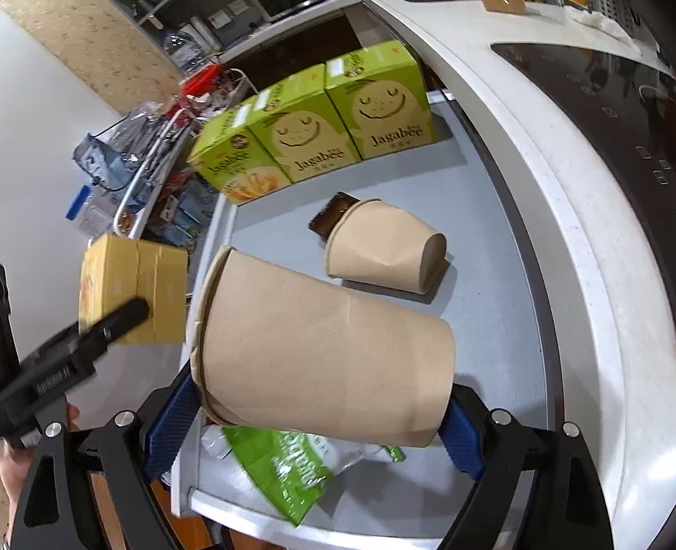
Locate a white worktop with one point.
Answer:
[557, 184]

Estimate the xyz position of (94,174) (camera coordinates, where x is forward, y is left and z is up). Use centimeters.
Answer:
(44.4, 56.2, 24.9)

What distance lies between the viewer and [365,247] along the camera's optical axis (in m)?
0.232

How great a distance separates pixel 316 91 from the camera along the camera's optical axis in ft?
0.851

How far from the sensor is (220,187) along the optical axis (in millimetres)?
374

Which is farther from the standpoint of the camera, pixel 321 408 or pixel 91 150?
pixel 91 150

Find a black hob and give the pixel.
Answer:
(625,137)

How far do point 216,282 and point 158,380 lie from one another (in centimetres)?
83.1

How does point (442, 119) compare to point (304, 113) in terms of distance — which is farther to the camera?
point (442, 119)

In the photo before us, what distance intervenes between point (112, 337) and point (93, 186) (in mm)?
585

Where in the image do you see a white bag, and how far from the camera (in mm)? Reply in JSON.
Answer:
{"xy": [216, 441], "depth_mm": 250}

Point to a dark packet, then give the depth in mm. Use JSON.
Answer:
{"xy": [330, 216], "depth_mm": 296}

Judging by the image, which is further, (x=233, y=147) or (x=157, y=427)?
(x=233, y=147)

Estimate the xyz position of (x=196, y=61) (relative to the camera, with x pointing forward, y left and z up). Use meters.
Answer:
(0.887, 0.609, 0.989)

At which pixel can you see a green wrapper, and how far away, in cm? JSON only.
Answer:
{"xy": [281, 463], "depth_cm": 18.1}

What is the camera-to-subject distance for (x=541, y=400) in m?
0.159

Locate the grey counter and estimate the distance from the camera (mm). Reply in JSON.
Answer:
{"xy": [488, 299], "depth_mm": 214}

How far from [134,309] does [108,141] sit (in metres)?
0.668

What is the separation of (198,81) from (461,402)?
1238 millimetres

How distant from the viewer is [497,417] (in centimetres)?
7.0

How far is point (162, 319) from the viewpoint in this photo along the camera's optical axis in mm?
171

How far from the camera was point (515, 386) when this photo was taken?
0.572 feet

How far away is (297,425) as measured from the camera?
85mm
